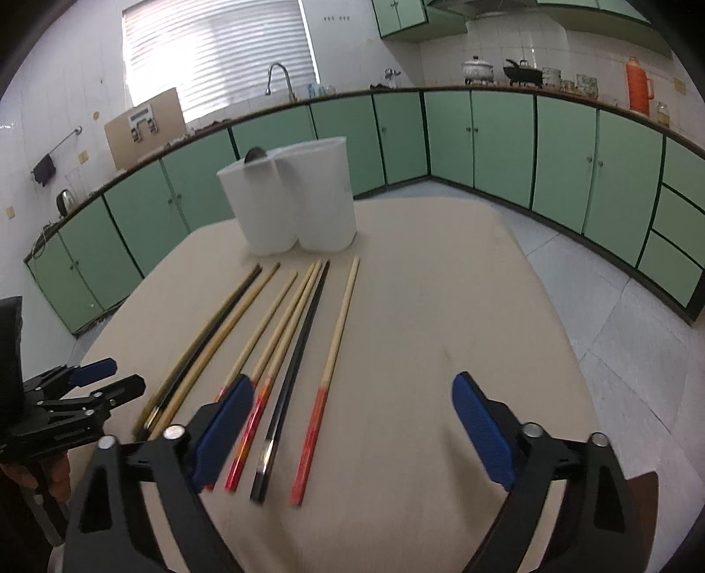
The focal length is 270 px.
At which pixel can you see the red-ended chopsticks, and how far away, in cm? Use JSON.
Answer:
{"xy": [332, 361], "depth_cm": 19.0}

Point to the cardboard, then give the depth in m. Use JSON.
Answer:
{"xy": [166, 117], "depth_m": 1.093}

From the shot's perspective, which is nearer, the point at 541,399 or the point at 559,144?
the point at 541,399

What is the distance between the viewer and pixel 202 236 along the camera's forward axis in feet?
1.522

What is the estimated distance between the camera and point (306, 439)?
145mm

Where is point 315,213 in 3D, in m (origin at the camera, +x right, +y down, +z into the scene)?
(-0.040, -0.092, 0.278)

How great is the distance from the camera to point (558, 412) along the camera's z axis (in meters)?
0.122

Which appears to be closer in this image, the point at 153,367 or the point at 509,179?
the point at 153,367

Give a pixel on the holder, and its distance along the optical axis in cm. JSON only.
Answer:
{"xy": [290, 202], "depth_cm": 27.9}

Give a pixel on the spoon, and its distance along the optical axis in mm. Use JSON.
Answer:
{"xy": [254, 154], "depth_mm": 246}

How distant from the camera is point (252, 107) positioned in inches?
61.56

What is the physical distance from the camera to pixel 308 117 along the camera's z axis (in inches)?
52.27

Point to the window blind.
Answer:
(216,48)

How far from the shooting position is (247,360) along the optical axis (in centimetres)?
20.6

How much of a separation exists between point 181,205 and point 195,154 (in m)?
0.317

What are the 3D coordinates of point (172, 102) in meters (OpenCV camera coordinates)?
(-1.125, -1.239, 1.054)

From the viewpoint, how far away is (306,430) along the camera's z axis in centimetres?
15.3

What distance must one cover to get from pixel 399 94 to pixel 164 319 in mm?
1995

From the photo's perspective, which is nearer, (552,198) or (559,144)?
(559,144)

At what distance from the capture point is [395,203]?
398 mm

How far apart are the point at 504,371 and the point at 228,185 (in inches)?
12.70

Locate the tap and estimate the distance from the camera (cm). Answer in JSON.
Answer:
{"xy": [289, 82], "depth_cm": 148.5}

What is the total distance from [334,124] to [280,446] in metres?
1.746
